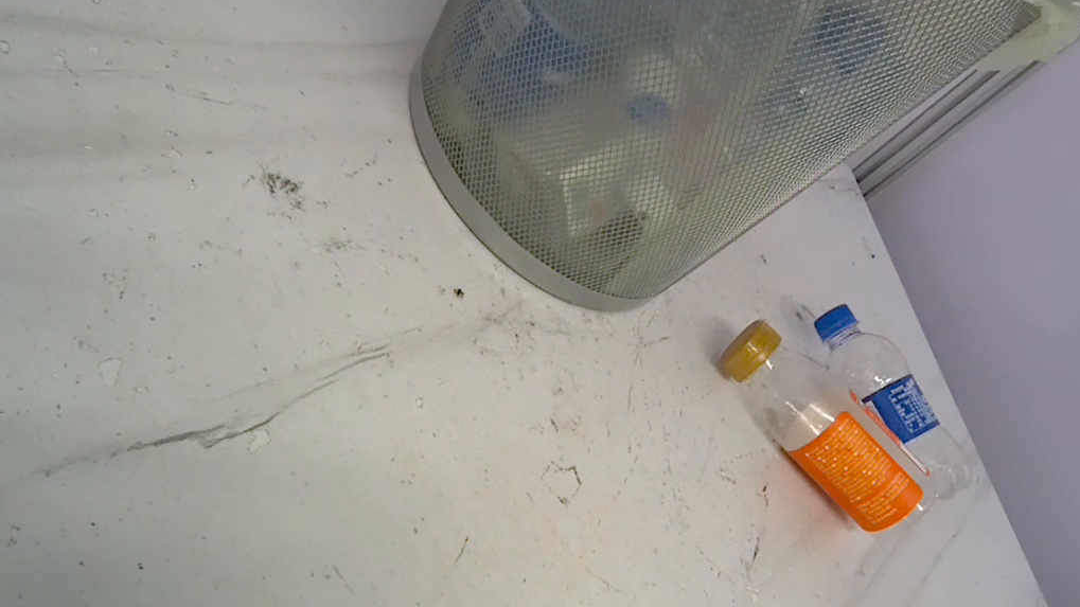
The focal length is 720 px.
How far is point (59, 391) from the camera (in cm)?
24.7
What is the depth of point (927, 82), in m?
0.316
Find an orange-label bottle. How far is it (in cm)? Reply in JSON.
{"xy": [842, 459], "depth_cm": 46.9}
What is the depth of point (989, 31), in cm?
28.9
